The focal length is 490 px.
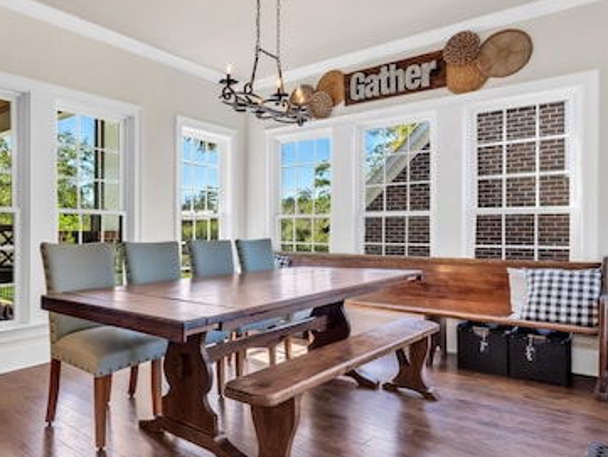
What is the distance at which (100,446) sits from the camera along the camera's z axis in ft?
7.41

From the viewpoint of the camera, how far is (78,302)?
208 cm

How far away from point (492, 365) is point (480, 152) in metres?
1.83

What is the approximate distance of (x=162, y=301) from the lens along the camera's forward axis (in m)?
2.23

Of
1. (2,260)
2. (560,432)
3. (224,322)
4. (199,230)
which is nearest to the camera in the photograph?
(224,322)

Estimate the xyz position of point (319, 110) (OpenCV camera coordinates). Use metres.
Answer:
(0.12, -1.24, 5.32)

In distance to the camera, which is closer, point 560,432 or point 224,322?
point 224,322

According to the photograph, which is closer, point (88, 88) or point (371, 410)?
point (371, 410)

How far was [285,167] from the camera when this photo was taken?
583 centimetres

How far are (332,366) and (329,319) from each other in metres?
1.27

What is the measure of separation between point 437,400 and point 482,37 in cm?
304

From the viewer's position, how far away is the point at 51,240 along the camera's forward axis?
3.71 m

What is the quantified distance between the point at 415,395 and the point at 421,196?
7.02 ft

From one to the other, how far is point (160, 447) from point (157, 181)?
115 inches

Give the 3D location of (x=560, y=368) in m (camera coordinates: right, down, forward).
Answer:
(1.71, 0.97, 3.79)

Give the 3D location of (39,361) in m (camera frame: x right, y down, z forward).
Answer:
(-2.15, 1.09, 3.65)

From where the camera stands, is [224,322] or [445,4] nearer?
[224,322]

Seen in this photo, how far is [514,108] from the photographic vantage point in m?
4.55

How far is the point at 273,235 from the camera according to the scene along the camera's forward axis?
5.85 m

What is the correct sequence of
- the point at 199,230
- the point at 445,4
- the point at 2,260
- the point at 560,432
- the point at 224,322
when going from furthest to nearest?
the point at 199,230
the point at 445,4
the point at 2,260
the point at 560,432
the point at 224,322

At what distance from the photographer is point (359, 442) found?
8.51 feet

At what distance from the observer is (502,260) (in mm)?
4440

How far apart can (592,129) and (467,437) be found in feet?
8.62
